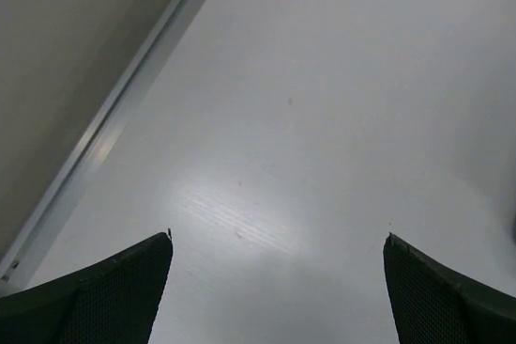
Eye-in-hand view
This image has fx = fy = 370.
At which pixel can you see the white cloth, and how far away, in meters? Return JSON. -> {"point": null, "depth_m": null}
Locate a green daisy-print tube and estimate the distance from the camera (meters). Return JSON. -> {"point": null, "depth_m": null}
